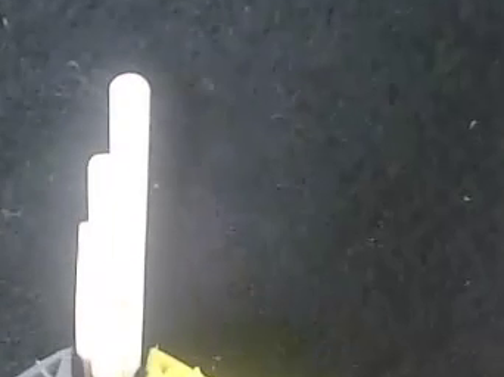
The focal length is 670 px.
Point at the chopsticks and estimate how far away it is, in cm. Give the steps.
Pixel: (120, 226)
Endpoints: (76, 354), (142, 356)
Size in pixels = √((142 − 76)² + (356 − 354)²) = 66 px
True size ≈ 1.2 cm
Depth = focal length × true size ÷ size in pixels = 670 × 1.2 ÷ 66 = 12.2 cm
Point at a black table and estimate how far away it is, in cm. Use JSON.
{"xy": [442, 152], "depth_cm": 12.9}
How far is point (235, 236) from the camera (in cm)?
13.0
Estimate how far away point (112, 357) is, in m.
0.122
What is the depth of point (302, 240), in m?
0.132
